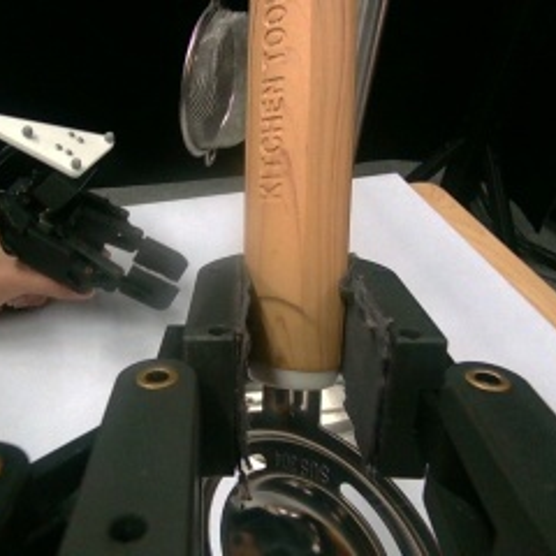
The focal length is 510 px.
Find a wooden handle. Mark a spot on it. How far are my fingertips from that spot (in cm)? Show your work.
Where the fingertips would meet: pixel (282, 306), depth ≈ 11.2 cm
Wooden handle: pixel (302, 28), depth ≈ 9.3 cm
Forward = object depth − fingertip depth = 9.3 − 11.2 = -1.9 cm
Right of the fingertips ≈ 0.2 cm
Down from the fingertips ≈ -5.2 cm
Distance = √(forward² + right² + down²) = √((-1.9)² + 0.2² + (-5.2)²) = 5.5 cm
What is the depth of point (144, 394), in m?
0.068
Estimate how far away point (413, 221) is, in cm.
54.5
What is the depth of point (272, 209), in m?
0.096
